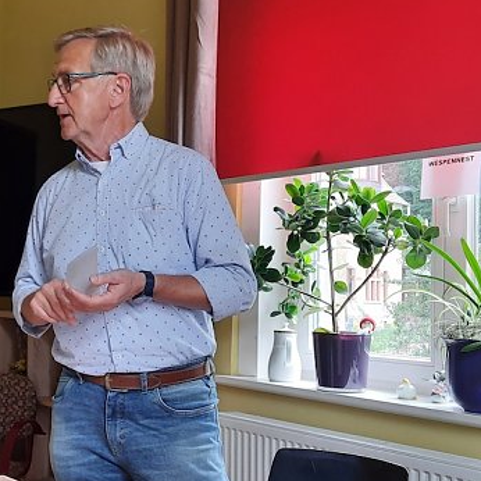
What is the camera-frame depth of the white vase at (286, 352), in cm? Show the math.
Opposite edges: (284, 329), (284, 383)
Real size across the line of sight ≈ 18.9 cm
Size in pixels = 383 - 329 = 54 px
Focal length ≈ 870 px
Distance from the camera = focal length * real size / size in pixels = 870 * 18.9 / 54 = 304.5 cm
